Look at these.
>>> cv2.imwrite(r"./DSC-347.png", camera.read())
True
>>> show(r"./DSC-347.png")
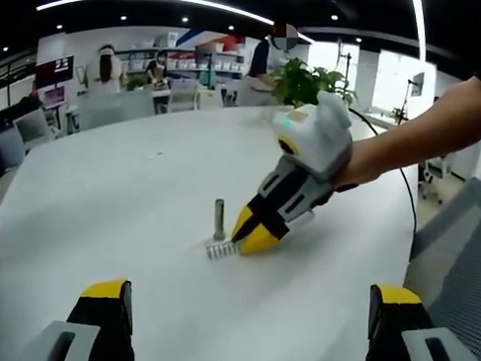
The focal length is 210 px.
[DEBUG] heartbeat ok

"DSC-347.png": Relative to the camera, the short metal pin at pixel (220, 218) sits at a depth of 256 millimeters.
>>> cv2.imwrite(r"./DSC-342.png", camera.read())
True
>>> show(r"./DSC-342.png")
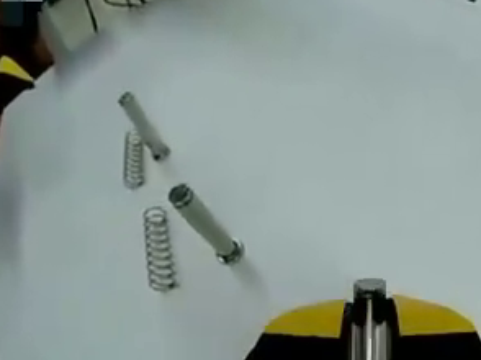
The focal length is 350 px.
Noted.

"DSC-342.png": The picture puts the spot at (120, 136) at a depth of 314 millimeters.
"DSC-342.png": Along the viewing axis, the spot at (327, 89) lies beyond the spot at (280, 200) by 48 millimeters.
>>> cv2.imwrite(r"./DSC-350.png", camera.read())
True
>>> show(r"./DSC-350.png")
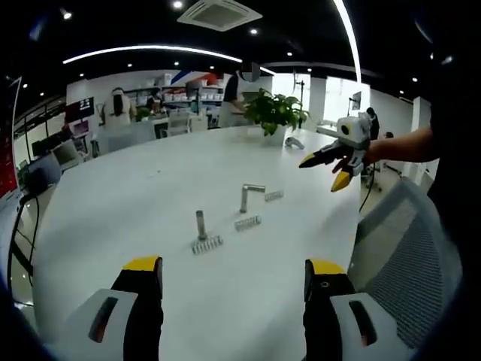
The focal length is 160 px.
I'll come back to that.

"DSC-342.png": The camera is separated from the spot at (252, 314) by 168 millimeters.
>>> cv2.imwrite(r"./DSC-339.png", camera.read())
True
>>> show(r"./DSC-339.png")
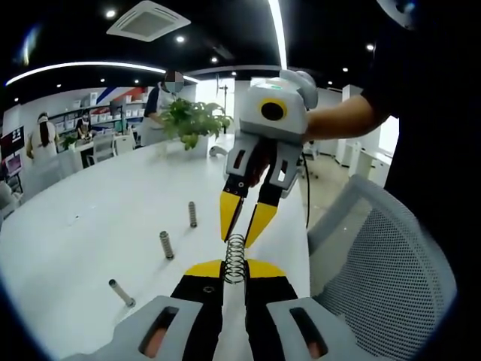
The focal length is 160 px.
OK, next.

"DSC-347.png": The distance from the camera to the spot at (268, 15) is 4050 millimeters.
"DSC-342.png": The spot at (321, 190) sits 198 millimeters from the camera.
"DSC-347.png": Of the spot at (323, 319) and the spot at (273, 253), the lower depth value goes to the spot at (323, 319).
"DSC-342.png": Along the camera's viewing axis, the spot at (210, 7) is 453 millimeters out.
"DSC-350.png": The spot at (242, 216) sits 321 millimeters from the camera.
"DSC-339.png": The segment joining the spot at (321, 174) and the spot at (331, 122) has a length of 3745 millimeters.
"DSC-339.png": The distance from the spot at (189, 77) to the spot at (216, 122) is 5464 millimeters.
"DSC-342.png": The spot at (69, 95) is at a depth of 434 millimeters.
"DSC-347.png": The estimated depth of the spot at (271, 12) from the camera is 3918 millimeters.
